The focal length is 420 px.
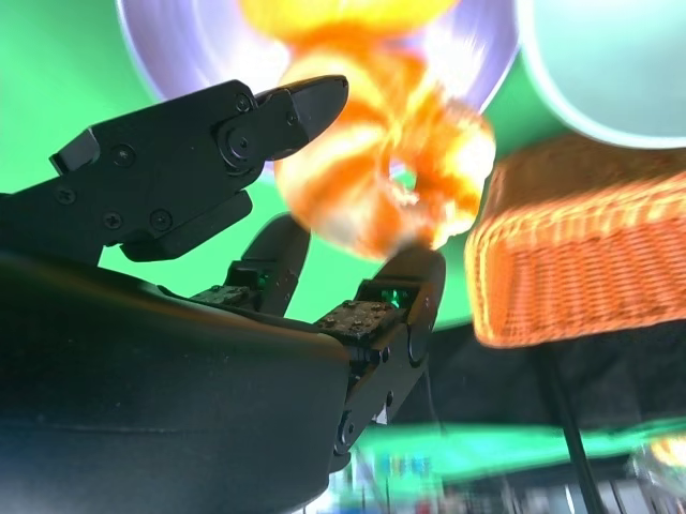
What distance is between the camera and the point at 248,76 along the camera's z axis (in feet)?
0.795

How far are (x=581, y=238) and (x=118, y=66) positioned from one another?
0.381 m

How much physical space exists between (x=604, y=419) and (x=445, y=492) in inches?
22.51

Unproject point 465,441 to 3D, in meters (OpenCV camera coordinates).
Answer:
(0.231, 0.371, 0.824)

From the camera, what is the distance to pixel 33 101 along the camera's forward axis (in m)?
0.244

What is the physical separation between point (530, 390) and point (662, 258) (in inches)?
22.42

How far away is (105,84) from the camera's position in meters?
0.238

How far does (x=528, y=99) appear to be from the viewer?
0.271 m

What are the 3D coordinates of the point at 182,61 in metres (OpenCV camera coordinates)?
(-0.094, -0.110, 0.231)

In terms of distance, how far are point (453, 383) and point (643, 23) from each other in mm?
775

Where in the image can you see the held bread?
[375, 182]

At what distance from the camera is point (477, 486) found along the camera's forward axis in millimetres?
1115

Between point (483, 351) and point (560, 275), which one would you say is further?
point (483, 351)

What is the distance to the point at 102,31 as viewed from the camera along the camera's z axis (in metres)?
0.218

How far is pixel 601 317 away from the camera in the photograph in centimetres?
35.9

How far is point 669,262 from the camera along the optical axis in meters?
0.356

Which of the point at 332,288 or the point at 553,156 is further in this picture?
the point at 332,288

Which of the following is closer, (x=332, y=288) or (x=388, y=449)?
(x=332, y=288)
